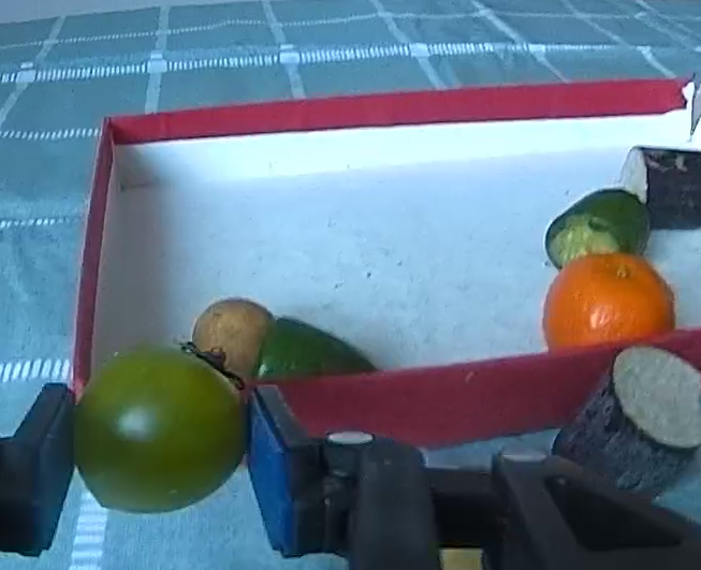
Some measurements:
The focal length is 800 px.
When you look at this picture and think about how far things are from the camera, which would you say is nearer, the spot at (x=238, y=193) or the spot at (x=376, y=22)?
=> the spot at (x=238, y=193)
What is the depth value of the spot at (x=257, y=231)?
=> about 32.1 cm
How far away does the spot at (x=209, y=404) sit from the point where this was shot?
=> about 13.8 cm
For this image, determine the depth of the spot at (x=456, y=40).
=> about 57.3 cm
